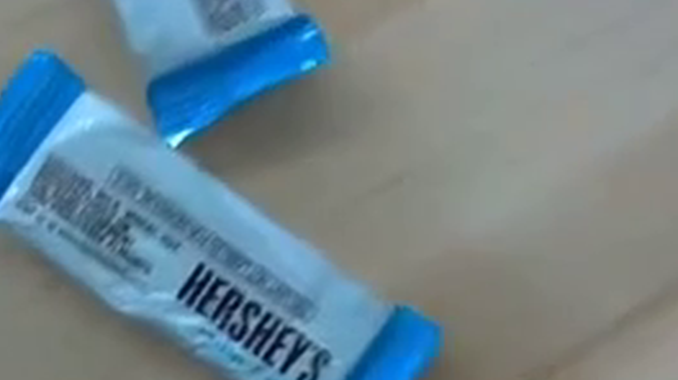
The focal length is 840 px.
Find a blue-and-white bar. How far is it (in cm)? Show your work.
Position in the image: (188, 283)
Endpoints: (149, 322), (237, 195)
Size in pixels = √((237 − 149)² + (322 − 195)²) = 155 px
True size ≈ 2.9 cm
Depth = focal length × true size ÷ size in pixels = 840 × 2.9 ÷ 155 = 15.7 cm
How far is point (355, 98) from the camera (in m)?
0.161
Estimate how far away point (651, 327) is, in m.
0.171
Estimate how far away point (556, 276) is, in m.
0.168
